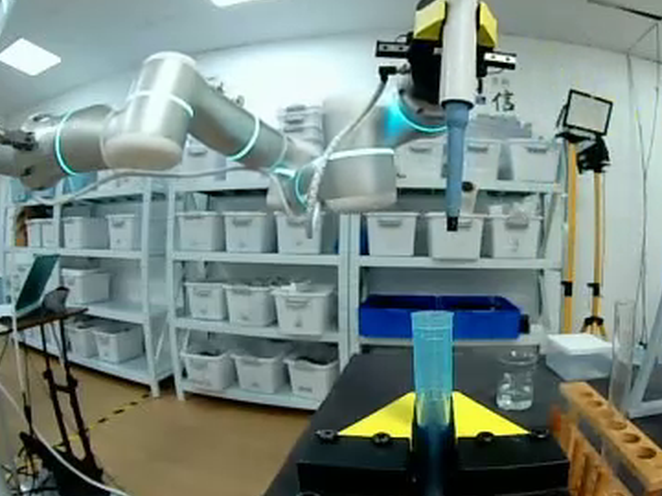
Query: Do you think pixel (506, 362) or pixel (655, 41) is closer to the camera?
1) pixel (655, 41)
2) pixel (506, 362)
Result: 2
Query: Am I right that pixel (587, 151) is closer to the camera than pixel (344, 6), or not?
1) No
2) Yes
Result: 2
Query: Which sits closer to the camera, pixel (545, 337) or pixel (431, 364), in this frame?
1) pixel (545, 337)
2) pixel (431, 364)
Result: 2
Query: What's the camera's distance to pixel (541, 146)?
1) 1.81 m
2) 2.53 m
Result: 1
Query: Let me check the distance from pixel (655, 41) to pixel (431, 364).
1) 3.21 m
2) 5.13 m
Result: 1
